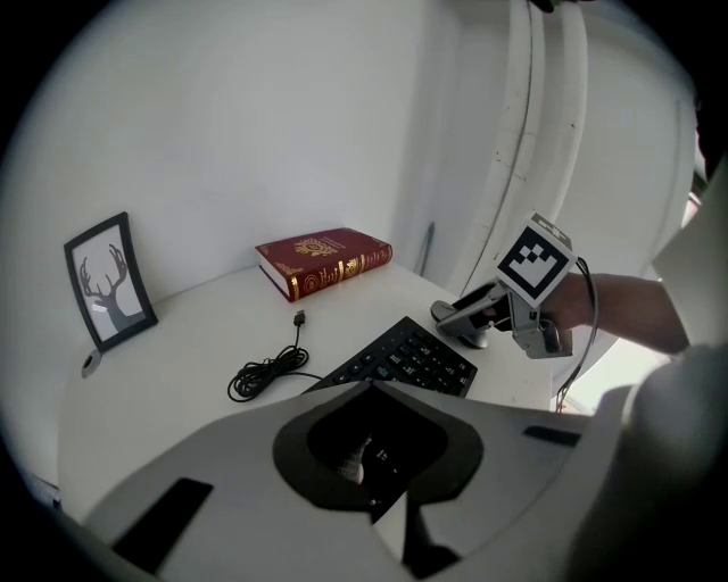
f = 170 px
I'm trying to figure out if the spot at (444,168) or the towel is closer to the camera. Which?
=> no towel in this image
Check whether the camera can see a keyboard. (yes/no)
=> yes
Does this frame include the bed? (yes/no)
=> no
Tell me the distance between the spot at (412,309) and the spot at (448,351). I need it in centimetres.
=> 10 centimetres
